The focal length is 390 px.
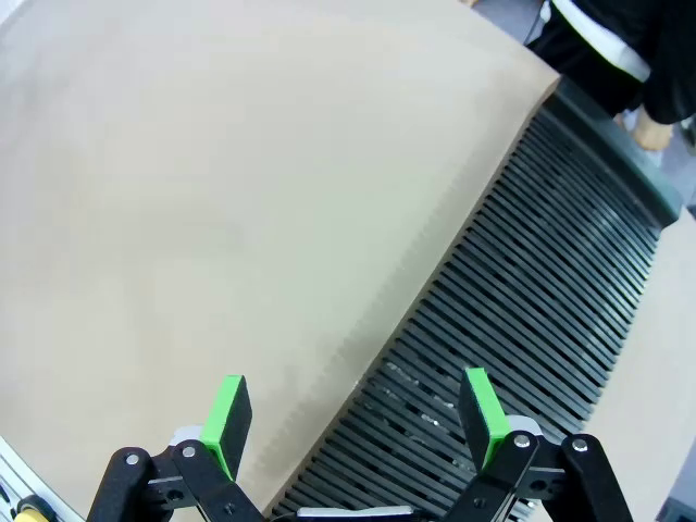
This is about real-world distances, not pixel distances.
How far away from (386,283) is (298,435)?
0.12 m

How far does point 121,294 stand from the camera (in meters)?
0.25

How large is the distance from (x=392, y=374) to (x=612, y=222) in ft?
0.78

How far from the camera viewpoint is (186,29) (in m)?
0.29

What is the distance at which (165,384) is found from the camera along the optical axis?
0.803 ft

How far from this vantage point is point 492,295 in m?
0.27

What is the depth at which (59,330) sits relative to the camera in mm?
239

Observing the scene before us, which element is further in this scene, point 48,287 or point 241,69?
point 241,69

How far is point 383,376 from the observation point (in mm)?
247

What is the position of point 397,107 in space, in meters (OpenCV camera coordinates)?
(0.040, -0.133, 0.300)

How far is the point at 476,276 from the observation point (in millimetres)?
265

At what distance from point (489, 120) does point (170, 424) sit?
1.152 ft

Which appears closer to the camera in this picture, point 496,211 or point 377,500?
point 377,500

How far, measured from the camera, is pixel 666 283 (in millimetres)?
299

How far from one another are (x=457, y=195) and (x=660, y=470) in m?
0.36

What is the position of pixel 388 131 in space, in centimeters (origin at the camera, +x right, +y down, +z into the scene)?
(3.2, -11.0, 29.5)

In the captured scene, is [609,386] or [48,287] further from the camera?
[609,386]
